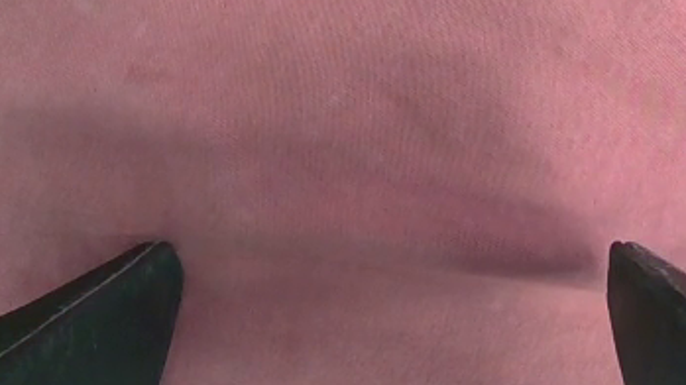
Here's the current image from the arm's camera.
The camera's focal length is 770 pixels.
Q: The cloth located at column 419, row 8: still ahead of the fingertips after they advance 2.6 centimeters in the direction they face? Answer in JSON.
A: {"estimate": true}
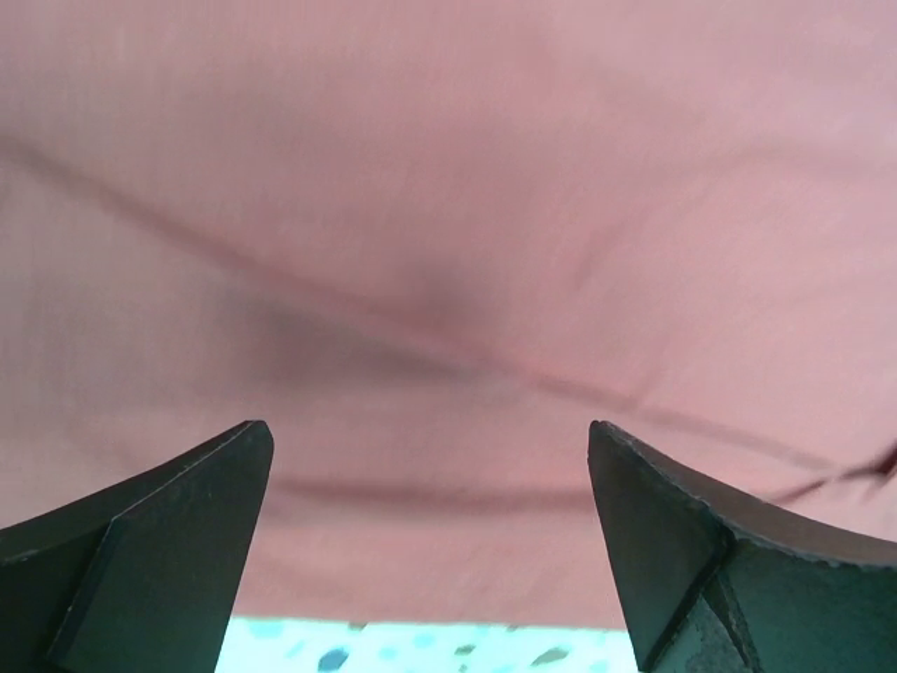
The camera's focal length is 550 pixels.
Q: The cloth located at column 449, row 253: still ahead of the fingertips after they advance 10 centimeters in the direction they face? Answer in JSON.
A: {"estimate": false}
